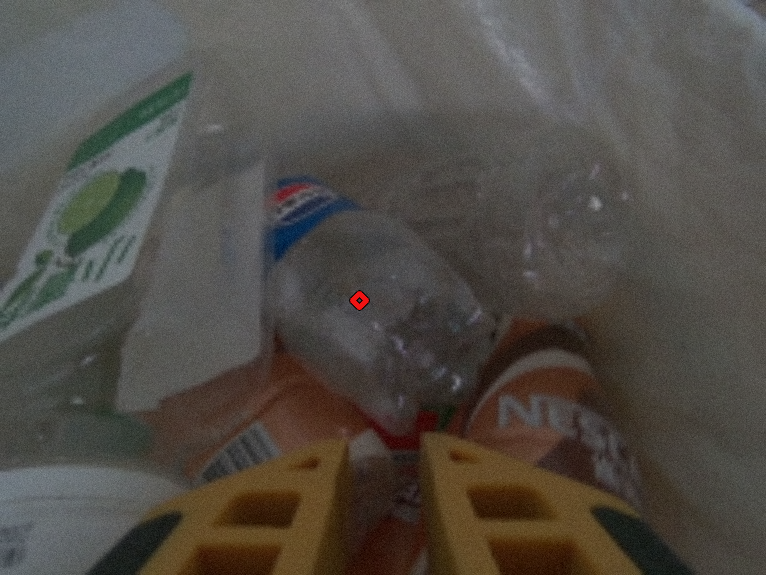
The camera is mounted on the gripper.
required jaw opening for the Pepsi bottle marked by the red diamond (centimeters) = 4.5
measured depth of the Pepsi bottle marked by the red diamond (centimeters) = 11.6
